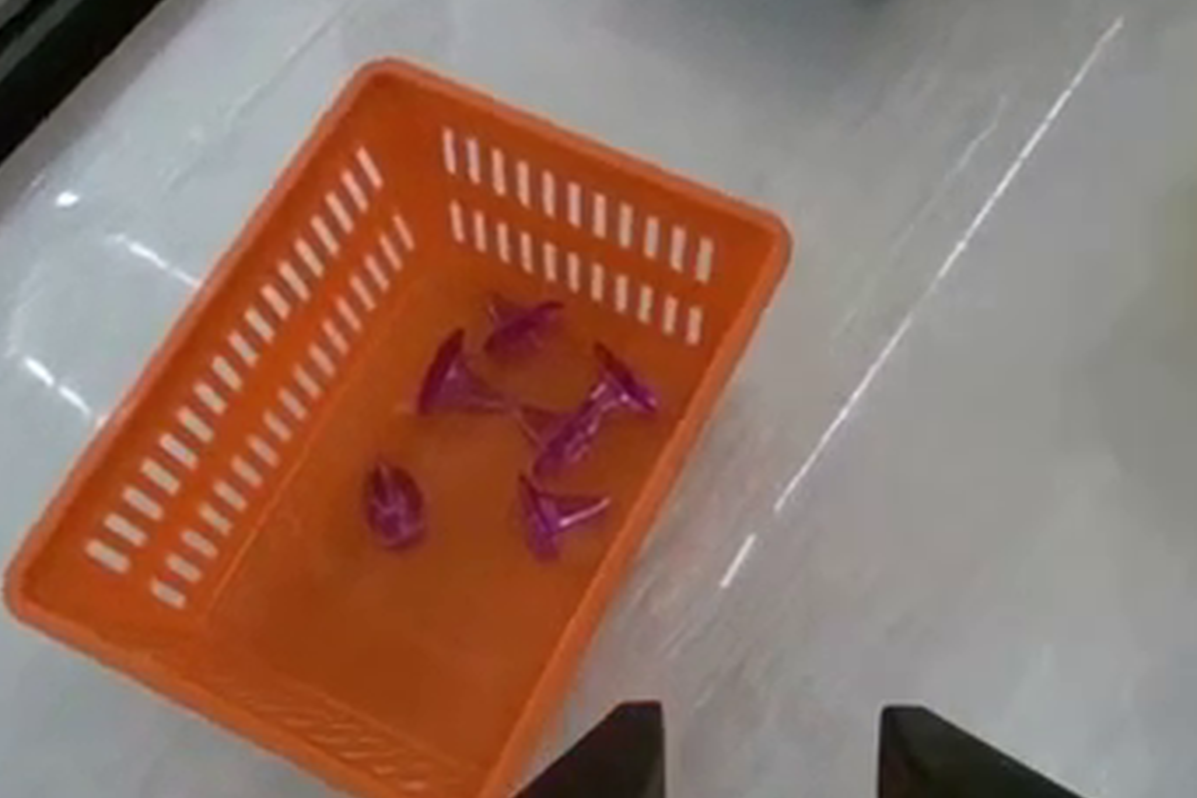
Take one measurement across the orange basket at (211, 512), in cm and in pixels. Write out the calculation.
Actual size: about 15.2 cm
Edge pixels: (236, 731), (554, 123)
Size in pixels = sqrt((554 - 236)^2 + (731 - 123)^2) = 686 px
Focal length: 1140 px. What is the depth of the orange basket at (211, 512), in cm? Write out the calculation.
Depth = focal length * actual size / size in pixels = 1140 * 15.2 / 686 = 25.3 cm
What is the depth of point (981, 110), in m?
0.33
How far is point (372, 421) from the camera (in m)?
0.30
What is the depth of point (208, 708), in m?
0.22
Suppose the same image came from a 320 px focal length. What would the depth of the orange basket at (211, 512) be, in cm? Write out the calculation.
Depth = focal length * actual size / size in pixels = 320 * 15.2 / 686 = 7.1 cm
